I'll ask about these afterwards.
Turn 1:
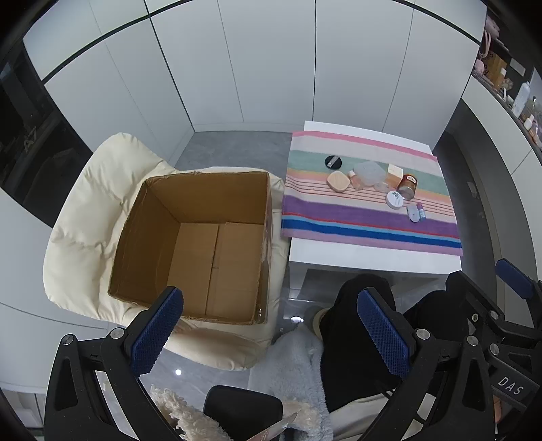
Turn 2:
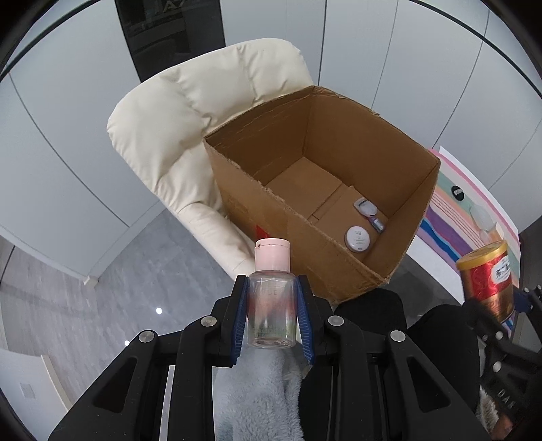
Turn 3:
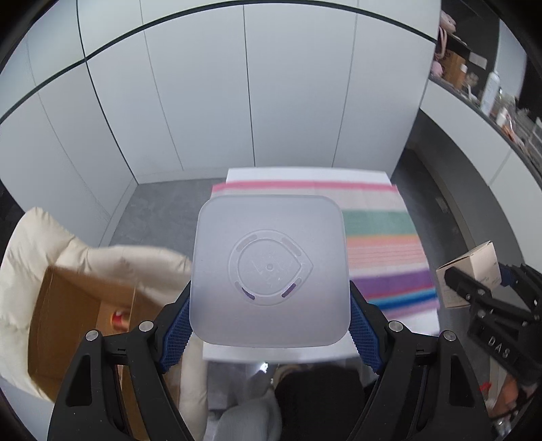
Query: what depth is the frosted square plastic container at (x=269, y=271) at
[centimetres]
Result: 9.7 centimeters
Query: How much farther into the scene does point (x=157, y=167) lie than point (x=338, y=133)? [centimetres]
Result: 20.2 centimeters
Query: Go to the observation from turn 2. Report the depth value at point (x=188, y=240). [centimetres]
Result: 89.1 centimeters
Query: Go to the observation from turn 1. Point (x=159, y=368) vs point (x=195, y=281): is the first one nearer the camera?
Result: nope
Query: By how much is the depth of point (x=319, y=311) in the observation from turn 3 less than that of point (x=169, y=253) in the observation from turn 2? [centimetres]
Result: 77.5 centimeters
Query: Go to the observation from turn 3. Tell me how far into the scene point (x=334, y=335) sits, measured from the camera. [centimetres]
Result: 8.4 centimeters
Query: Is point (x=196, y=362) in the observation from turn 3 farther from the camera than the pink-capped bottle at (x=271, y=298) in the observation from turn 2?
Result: yep
